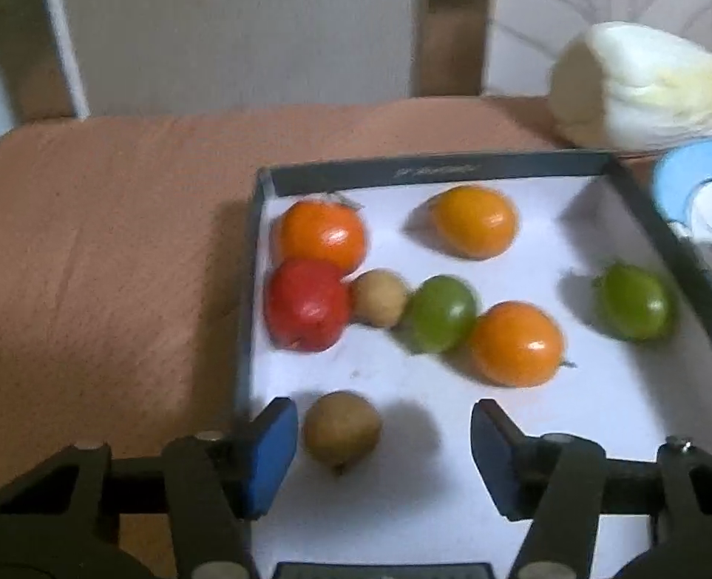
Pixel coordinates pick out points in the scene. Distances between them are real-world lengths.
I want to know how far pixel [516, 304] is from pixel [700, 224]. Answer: The distance of pixel [516, 304] from pixel [700, 224] is about 151 mm.
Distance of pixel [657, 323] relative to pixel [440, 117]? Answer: The 3D distance between pixel [440, 117] and pixel [657, 323] comes to 204 mm.
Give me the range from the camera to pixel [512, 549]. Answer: Pixel [512, 549] appears at a camera distance of 151 mm.
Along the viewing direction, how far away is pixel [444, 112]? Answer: The depth of pixel [444, 112] is 346 mm.
